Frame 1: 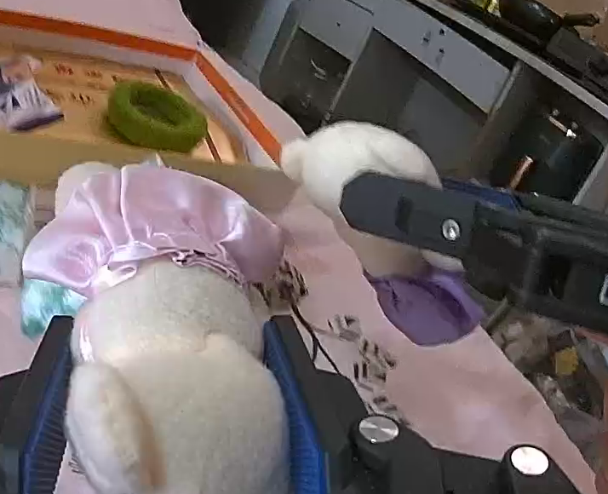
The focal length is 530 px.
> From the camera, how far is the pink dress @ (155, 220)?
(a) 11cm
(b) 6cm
a
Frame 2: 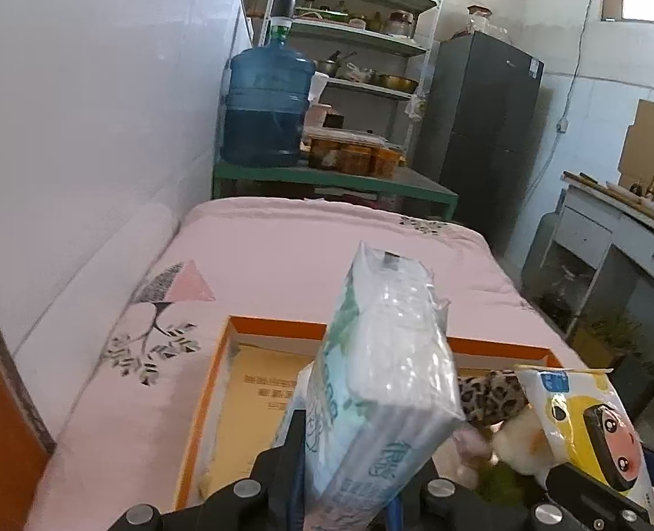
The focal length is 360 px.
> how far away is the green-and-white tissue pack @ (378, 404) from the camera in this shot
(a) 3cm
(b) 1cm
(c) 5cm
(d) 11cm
c
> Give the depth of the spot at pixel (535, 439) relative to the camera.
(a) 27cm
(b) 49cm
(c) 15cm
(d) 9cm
c
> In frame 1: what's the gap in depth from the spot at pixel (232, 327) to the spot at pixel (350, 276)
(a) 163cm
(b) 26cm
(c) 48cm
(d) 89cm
b
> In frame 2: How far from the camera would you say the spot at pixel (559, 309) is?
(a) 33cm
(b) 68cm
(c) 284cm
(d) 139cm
d
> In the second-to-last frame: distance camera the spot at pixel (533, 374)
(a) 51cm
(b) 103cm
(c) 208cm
b
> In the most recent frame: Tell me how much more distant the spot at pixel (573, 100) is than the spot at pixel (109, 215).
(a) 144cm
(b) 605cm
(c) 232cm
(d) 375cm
a
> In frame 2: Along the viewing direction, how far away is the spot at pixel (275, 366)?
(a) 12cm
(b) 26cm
b
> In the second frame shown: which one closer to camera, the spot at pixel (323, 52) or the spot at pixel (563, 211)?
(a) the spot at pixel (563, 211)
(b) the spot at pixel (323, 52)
a
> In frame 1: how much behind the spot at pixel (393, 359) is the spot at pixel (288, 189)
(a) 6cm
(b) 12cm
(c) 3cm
a
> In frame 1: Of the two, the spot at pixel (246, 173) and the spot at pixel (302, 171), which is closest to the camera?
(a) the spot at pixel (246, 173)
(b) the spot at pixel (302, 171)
b
